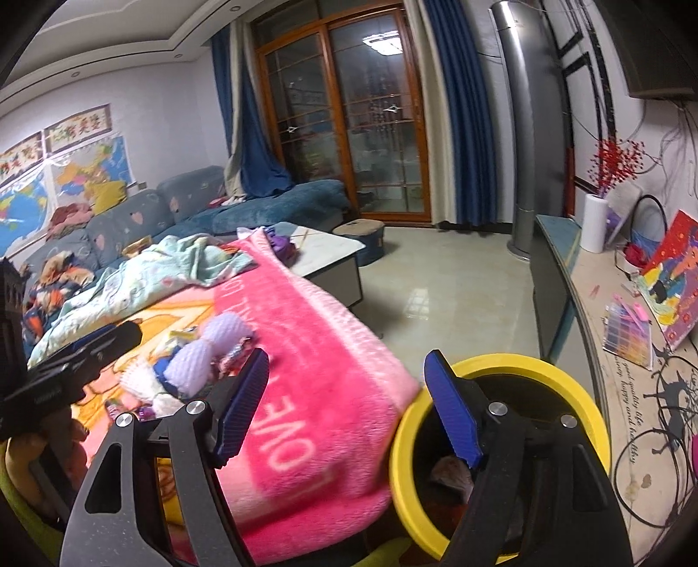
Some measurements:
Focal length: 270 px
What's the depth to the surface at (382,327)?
In this image, the depth of the surface at (382,327) is roughly 1.23 m.
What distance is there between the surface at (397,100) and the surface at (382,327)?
The real-world distance between the surface at (397,100) and the surface at (382,327) is approximately 2.01 m.
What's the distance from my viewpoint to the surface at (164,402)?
The surface at (164,402) appears at a camera distance of 0.23 m.
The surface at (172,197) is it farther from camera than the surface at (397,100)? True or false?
true
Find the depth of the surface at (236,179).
The distance between the lens and the surface at (236,179) is 2.38 m.
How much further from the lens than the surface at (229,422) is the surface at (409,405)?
Along the viewing axis, the surface at (409,405) lies beyond the surface at (229,422) by 0.19 m.
